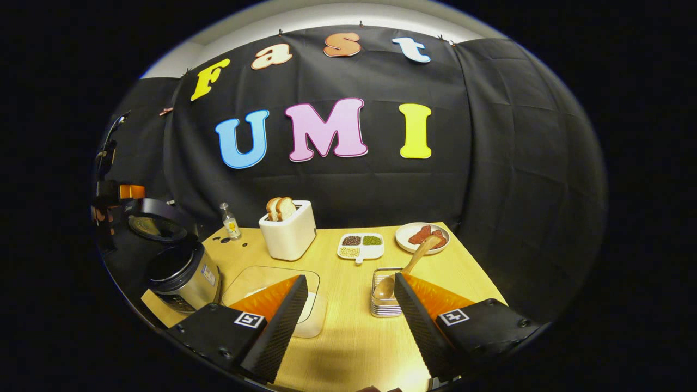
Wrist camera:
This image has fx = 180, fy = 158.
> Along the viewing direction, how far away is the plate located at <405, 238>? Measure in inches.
approx. 24.7 inches
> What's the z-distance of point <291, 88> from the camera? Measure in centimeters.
approx. 64.2 centimeters
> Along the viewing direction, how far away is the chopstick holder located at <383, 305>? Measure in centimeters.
approx. 28.8 centimeters
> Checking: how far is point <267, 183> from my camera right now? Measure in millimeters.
approx. 780 millimeters
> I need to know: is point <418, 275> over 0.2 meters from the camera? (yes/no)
yes
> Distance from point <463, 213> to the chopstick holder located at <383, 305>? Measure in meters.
approx. 0.904 meters
